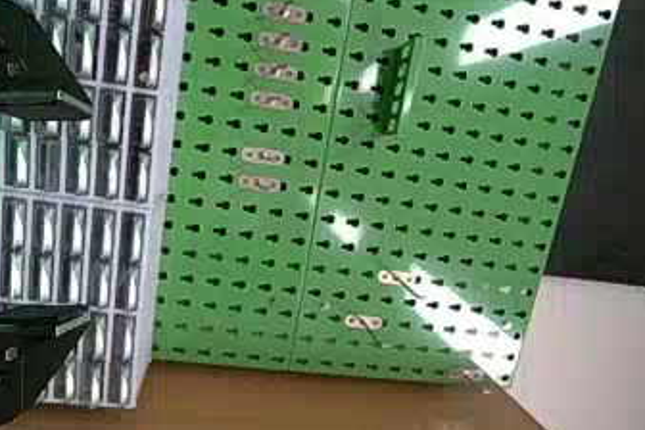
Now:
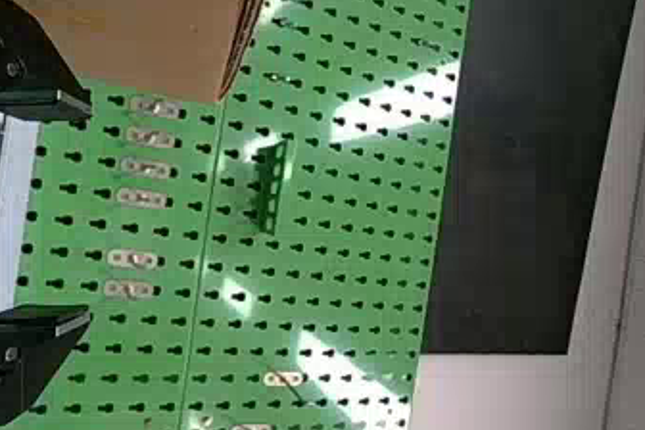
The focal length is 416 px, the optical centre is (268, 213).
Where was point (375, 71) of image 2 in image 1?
out of view
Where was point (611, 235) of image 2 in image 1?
out of view
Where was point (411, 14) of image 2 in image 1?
out of view
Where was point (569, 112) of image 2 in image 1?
out of view
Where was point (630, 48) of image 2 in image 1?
out of view
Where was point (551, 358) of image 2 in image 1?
out of view
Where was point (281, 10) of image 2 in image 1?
out of view
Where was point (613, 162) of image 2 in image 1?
out of view
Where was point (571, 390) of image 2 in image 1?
out of view
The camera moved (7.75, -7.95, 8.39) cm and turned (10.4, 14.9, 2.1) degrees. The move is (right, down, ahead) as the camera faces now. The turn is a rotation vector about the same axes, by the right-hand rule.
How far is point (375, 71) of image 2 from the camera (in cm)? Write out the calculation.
Same point in image 1: out of view, so can't triangulate
Estimated depth ≈ 82.1 cm
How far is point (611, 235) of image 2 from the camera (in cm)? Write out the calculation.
Same point in image 1: out of view, so can't triangulate
Estimated depth ≈ 133.8 cm
